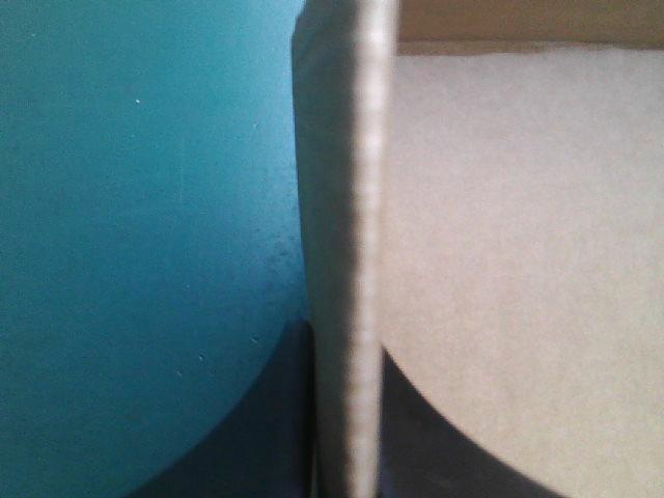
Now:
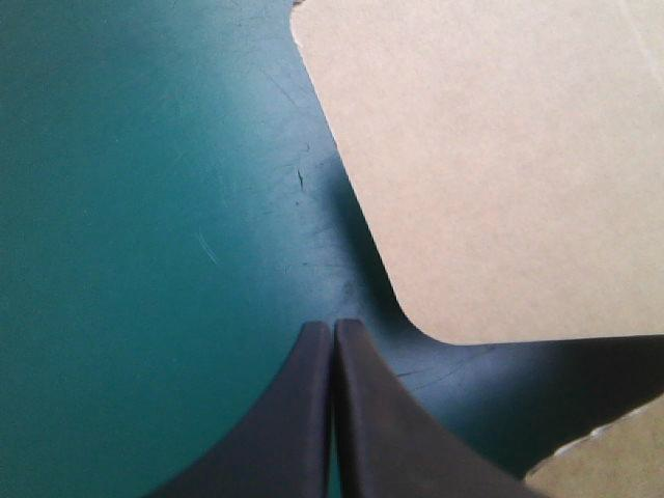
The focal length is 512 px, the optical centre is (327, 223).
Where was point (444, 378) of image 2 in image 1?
out of view
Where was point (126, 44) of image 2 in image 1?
out of view
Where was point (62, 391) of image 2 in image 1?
out of view
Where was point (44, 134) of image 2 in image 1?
out of view
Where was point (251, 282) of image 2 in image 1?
out of view
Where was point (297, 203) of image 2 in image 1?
out of view
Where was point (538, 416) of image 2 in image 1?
out of view
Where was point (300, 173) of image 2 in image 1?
out of view
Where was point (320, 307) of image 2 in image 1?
out of view
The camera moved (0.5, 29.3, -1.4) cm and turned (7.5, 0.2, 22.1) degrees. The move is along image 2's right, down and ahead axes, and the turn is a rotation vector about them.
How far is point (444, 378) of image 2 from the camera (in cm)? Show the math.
In image 1: out of view, so can't triangulate
Depth by eye: about 18.6 cm
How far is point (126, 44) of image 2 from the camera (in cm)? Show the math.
In image 1: out of view, so can't triangulate
Depth by eye: about 22.0 cm
